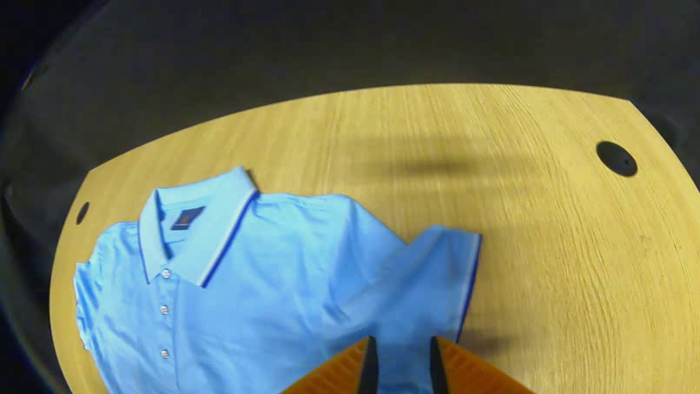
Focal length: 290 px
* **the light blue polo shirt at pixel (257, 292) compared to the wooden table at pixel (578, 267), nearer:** the wooden table
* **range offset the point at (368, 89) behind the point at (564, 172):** 0.122 metres
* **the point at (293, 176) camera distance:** 0.245 metres
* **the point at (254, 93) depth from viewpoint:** 0.310 metres
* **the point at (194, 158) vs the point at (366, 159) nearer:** the point at (366, 159)
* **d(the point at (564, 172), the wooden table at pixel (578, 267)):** 0.098 metres
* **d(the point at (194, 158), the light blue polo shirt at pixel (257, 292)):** 0.220 metres
